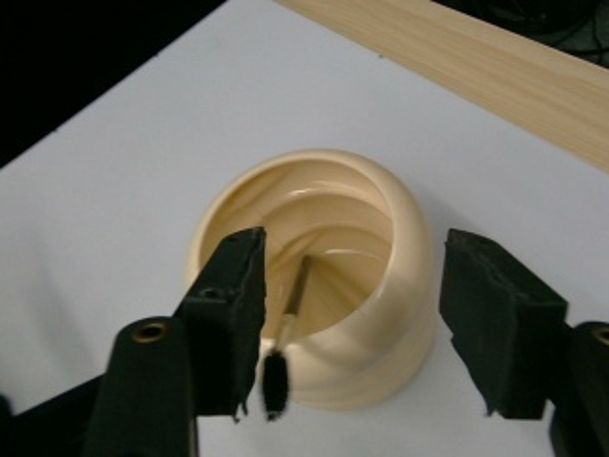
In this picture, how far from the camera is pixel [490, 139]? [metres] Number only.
0.28

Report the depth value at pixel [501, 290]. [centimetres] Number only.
7

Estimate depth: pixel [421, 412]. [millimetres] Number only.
209

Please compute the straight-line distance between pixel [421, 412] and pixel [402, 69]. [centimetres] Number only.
25

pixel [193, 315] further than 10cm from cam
nope

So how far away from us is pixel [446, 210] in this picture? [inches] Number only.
10

